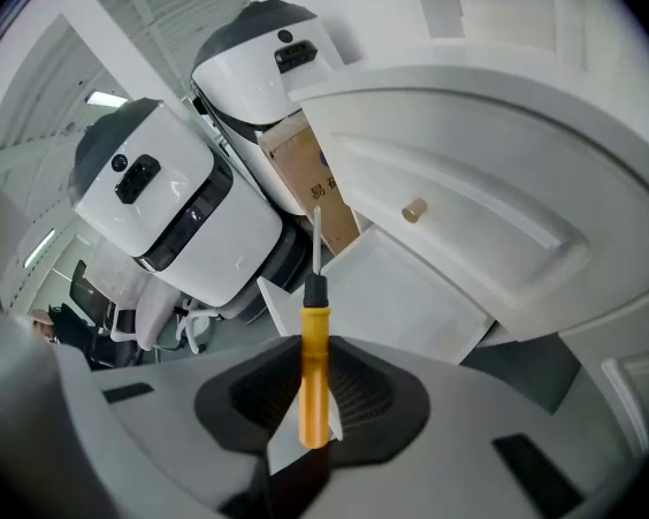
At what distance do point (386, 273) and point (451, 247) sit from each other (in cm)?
28.6

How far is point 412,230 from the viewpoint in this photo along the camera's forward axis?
0.23 metres

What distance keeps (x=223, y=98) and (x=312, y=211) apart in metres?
0.53

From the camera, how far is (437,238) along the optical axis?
0.19m

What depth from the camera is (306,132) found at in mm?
320

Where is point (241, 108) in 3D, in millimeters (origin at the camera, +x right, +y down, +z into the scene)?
(-282, -515, 436)

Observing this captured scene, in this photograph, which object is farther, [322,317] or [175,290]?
[175,290]

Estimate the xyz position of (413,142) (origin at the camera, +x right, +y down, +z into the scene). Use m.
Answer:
(0.078, -0.100, 0.123)

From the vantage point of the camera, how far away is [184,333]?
1066 millimetres

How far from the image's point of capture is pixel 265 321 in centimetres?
90.9

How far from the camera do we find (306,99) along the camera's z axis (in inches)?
7.15

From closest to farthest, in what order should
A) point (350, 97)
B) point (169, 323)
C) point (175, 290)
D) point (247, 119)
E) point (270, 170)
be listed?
point (350, 97)
point (247, 119)
point (270, 170)
point (175, 290)
point (169, 323)

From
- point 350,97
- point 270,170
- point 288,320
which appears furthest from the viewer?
point 270,170

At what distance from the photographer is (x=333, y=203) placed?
501 mm

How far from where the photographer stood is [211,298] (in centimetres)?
71.3

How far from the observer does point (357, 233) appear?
0.65 metres

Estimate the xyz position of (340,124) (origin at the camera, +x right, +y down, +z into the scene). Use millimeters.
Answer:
(21, -167, 182)

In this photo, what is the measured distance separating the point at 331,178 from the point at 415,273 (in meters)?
0.33

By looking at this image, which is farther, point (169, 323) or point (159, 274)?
point (169, 323)

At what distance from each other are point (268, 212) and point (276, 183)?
157mm

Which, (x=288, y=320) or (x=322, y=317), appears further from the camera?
(x=288, y=320)

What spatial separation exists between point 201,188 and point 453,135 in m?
0.68
